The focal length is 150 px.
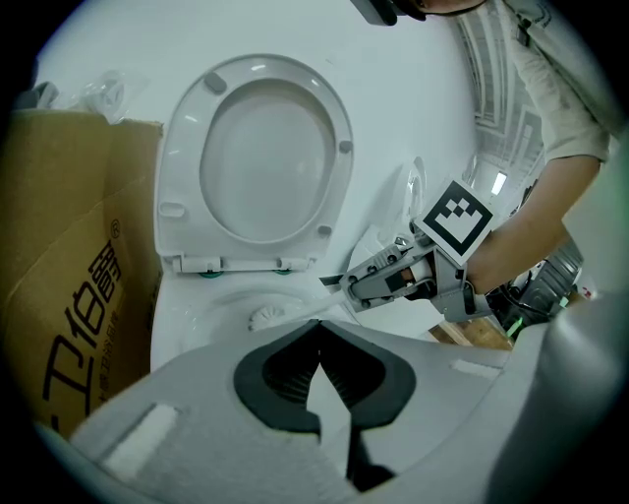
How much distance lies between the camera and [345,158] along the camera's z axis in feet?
0.972

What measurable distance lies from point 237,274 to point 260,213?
142 mm

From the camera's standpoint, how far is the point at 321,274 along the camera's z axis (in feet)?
3.013

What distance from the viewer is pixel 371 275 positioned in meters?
0.189

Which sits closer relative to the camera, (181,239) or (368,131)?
(181,239)

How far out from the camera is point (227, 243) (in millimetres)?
251

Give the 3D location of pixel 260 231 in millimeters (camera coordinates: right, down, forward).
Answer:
(-109, -35, 284)

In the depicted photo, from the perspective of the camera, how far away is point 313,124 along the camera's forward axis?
0.239 m

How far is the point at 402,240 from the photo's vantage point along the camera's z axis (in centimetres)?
77.1

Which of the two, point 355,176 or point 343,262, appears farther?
point 343,262

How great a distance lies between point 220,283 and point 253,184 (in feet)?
0.656

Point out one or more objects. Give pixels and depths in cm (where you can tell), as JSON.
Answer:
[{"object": "cardboard box", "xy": [69, 285]}, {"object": "toilet brush", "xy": [266, 316], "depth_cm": 34.6}]

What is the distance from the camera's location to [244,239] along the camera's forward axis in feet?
0.831

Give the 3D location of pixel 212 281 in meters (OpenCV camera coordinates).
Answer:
(-0.204, 0.063, 0.257)

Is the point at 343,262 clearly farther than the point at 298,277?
Yes

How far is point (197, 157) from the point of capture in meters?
0.158

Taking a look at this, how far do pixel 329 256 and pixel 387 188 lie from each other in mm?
534

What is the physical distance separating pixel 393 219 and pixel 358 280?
23.95 inches
